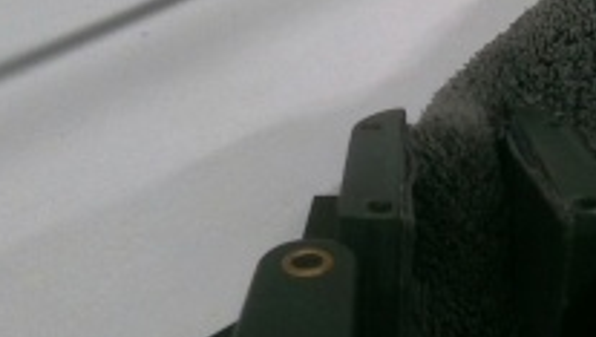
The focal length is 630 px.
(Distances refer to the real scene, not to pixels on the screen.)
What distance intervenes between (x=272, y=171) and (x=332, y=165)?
0.036 ft

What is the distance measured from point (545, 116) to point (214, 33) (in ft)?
0.21

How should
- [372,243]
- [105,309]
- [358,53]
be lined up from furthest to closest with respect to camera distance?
[358,53] > [105,309] > [372,243]

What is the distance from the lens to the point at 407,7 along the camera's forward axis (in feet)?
0.42

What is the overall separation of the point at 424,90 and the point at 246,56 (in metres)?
0.04

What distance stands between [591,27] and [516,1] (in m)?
0.04

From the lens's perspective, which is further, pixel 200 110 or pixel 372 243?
pixel 200 110

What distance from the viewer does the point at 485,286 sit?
0.09 meters

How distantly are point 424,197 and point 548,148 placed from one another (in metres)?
0.02

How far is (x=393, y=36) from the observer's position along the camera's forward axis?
0.12m

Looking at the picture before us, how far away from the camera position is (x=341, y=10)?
0.412 ft

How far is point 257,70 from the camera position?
0.391ft

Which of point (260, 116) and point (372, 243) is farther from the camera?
point (260, 116)

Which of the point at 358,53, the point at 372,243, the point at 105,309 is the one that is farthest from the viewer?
the point at 358,53

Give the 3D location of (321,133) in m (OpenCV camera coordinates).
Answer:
(0.005, -0.006, 0.116)

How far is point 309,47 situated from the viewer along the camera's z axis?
0.12 meters

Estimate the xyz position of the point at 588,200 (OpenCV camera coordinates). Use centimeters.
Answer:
(3.3, 0.4, 6.6)

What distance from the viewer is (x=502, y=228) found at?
3.29 inches

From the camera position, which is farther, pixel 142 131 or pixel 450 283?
pixel 142 131

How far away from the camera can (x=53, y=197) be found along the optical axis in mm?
108

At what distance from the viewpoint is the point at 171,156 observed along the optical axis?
112 millimetres

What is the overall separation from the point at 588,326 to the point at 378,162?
0.103 feet

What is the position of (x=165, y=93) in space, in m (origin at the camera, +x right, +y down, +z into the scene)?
(-0.023, -0.014, 0.116)
